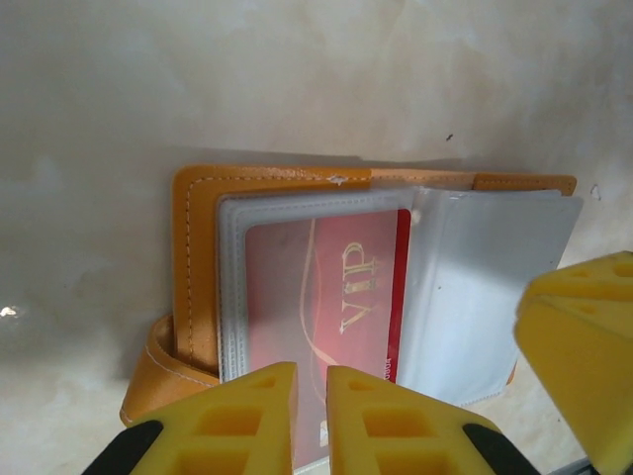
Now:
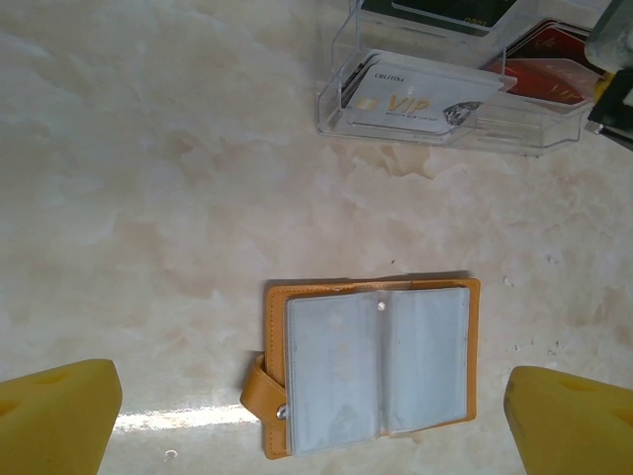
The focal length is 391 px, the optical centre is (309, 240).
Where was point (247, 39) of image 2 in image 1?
out of view
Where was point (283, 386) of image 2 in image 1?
[218, 371]
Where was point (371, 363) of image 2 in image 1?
[387, 324]
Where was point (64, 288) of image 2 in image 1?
out of view
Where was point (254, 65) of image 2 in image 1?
out of view
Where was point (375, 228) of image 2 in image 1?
[432, 59]
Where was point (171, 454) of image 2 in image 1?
out of view
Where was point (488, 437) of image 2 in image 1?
[509, 404]
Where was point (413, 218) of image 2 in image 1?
[501, 52]
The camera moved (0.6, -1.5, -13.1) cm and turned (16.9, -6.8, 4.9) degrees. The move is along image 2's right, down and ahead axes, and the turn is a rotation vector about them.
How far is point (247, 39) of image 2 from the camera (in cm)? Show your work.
Same point in image 1: out of view, so can't triangulate
Depth: about 22.7 cm
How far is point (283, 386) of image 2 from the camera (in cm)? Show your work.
Same point in image 1: (218, 371)
Lens distortion: small
Corrected for the turn = (218, 371) rotated by (-16.9, 6.8, -4.9) degrees = (274, 520)
Parallax in y = 520 - 386 = 134 px
Pixels from centre = 520 - 240 = 280 px
Depth = (focal length * move down - pixels from centre * move ahead) / parallax = (391 * (-1.5) - 280 * (-13.1)) / 134 = (-586.5 - (-3668)) / 134 = 3081.5 / 134 = 23.0 cm
